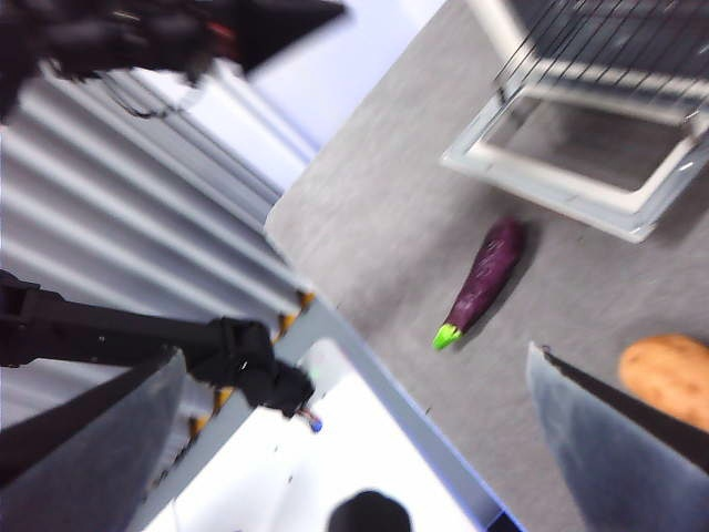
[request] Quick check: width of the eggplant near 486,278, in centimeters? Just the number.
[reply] 3.9
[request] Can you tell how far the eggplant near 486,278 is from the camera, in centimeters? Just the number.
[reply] 53.9
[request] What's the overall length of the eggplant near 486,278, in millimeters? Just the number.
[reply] 149
